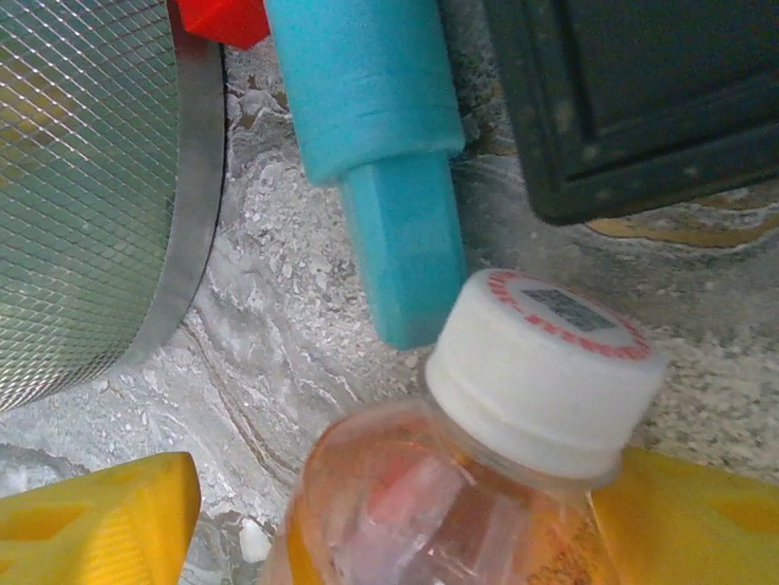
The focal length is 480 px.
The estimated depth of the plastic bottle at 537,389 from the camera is 59 mm.
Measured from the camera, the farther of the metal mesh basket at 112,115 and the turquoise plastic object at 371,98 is the metal mesh basket.
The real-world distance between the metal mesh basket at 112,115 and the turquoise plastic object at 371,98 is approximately 69 mm.
